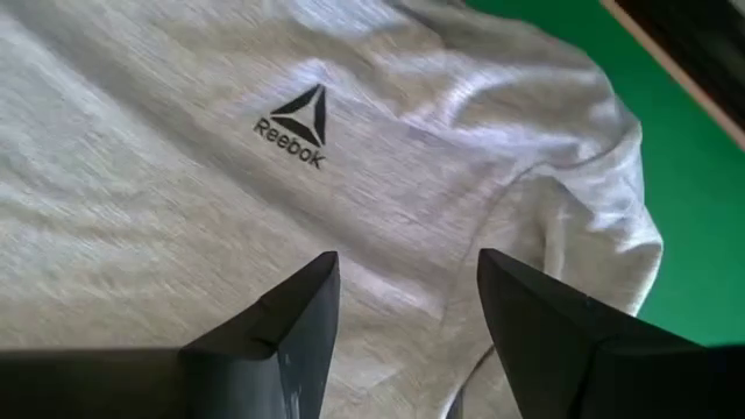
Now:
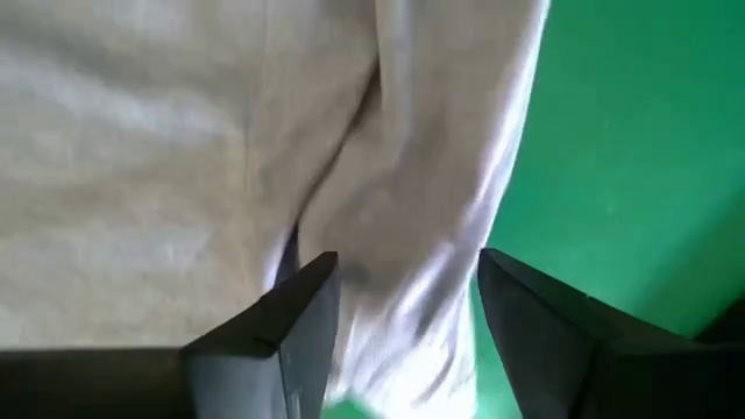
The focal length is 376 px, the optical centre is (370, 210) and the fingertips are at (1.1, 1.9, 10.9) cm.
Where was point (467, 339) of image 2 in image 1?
out of view
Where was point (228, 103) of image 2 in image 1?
[439, 294]
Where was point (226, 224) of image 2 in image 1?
[413, 367]
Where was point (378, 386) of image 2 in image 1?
out of view
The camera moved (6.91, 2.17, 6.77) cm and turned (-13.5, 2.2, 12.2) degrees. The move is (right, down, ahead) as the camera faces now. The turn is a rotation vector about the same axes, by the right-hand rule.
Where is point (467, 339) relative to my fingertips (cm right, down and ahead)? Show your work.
In image 1: out of view, so can't triangulate
Depth ≈ 13.2 cm
Right of the camera = (x − centre x) × depth / focal length = (467 − 370) × 13.2 / 376 = 3.4 cm
Down from the camera = (y − centre y) × depth / focal length = (339 − 210) × 13.2 / 376 = 4.5 cm
Offset = (right, down, depth) − fingertips = (3.4, 4.5, 13.2) − (1.1, 1.9, 10.9) = (2.3, 2.6, 2.3) cm
Between the fingers? no
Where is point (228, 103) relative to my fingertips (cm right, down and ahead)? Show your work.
In image 1: (439, 294)
Lens distortion: small
With the camera's turn undone = (439, 294) rotated by (13.5, -2.2, -12.2) degrees = (429, 190)
Shift in x = 429 − 228 = 201 px
Pixels from centre = 429 − 370 = 59 px
Depth = (focal length × move right − pixels from centre × move ahead) / shift = (376 × 6.91 − 59 × 6.77) / 201 = (2598.16 − 399.43) / 201 = 2198.73 / 201 = 10.9 cm
Right of the camera = (x − centre x) × depth / focal length = (228 − 370) × 10.9 / 376 = -4.1 cm
Down from the camera = (y − centre y) × depth / focal length = (103 − 210) × 10.9 / 376 = -3.1 cm
Offset = (right, down, depth) − fingertips = (-4.1, -3.1, 10.9) − (1.1, 1.9, 10.9) = (-5.2, -5.0, 0.0) cm
Between the fingers? no
